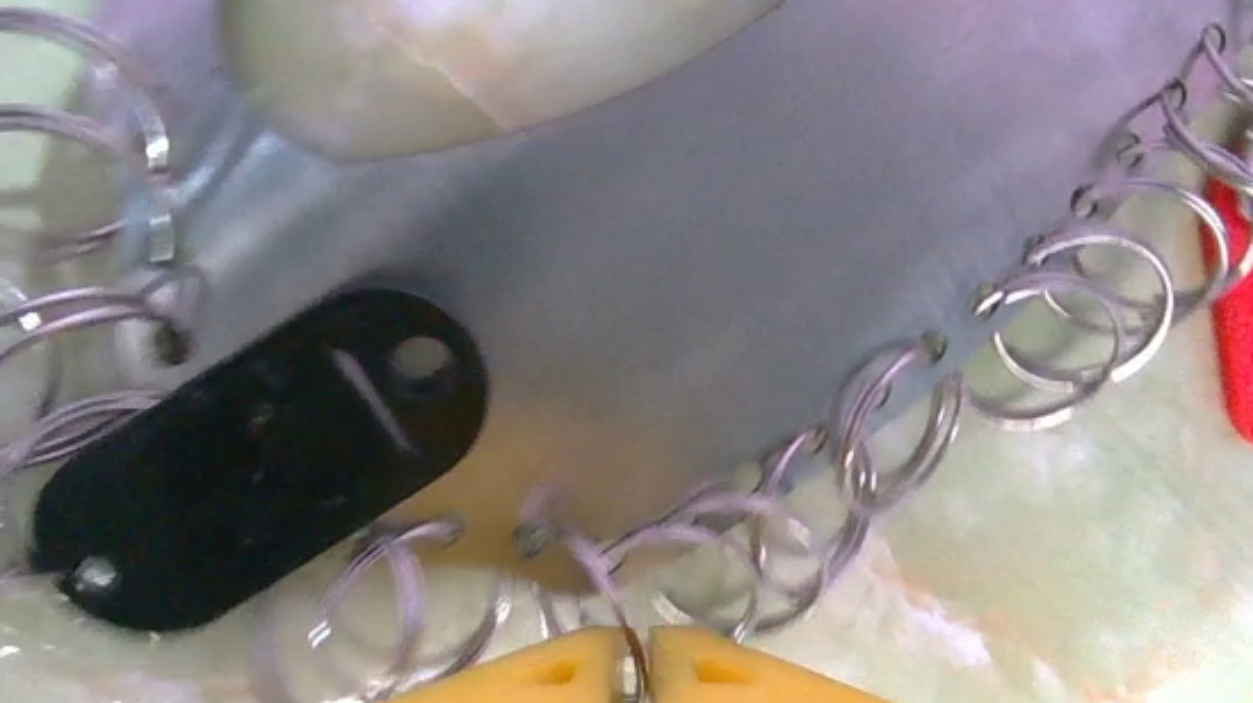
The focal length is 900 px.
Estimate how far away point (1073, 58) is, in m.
0.122
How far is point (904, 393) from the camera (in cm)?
12.2
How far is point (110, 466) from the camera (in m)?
0.087
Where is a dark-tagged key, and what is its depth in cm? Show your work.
Location: (297, 439)
Edge pixels: (62, 590), (466, 333)
Apparent size = sqrt((466 - 62)^2 + (590 - 333)^2) = 479 px
Physical size ≈ 4.7 cm
Depth = focal length * physical size / apparent size = 900 * 4.7 / 479 = 8.8 cm
